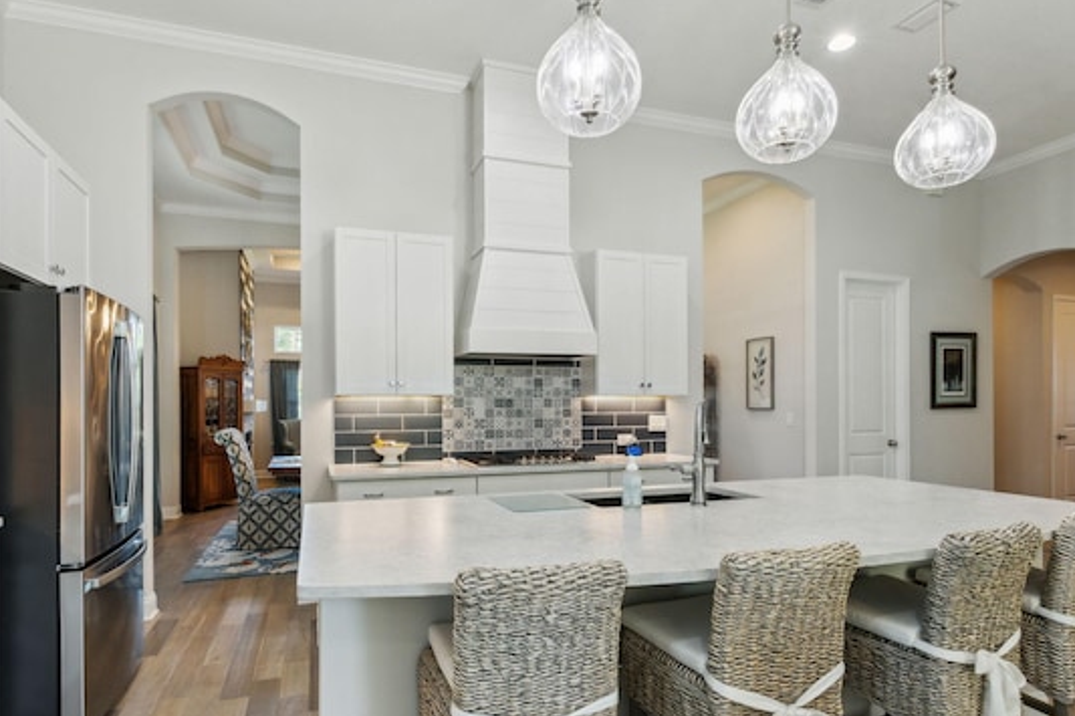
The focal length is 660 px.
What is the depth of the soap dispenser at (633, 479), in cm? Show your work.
Opposite edges: (632, 443), (632, 507)
True size ≈ 22.7 cm
Apparent size = 507 − 443 = 64 px
Depth = focal length × true size / apparent size = 660 × 22.7 / 64 = 234.1 cm
